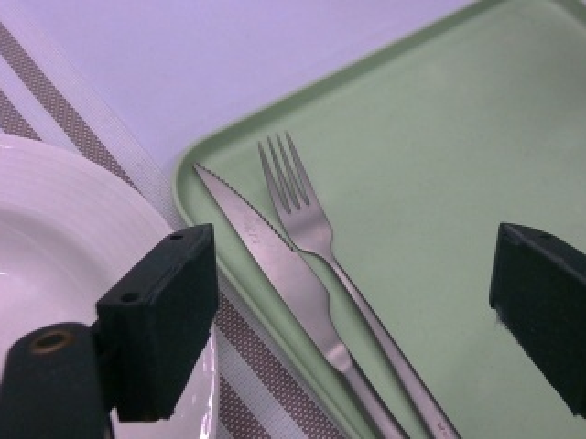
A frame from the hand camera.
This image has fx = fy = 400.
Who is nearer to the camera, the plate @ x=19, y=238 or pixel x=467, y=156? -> the plate @ x=19, y=238
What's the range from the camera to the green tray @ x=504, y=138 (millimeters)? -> 259 mm
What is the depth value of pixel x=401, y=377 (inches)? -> 7.1 in
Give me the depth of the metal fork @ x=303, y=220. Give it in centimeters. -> 21.2 cm
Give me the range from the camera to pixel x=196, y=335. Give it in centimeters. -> 8.8 cm
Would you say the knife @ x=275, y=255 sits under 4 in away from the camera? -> no
